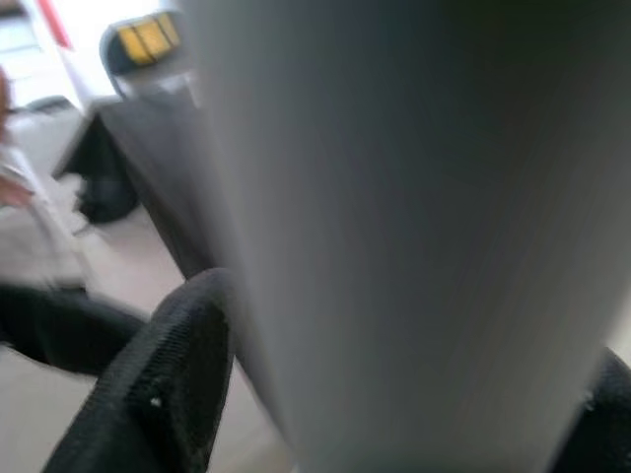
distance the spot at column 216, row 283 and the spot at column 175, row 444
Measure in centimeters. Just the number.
3.0
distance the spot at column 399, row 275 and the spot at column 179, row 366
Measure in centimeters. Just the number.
4.0
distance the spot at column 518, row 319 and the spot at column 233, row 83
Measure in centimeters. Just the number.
4.7
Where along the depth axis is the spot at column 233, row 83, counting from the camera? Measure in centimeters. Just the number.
4.2
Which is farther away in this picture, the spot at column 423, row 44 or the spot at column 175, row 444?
spot at column 175, row 444
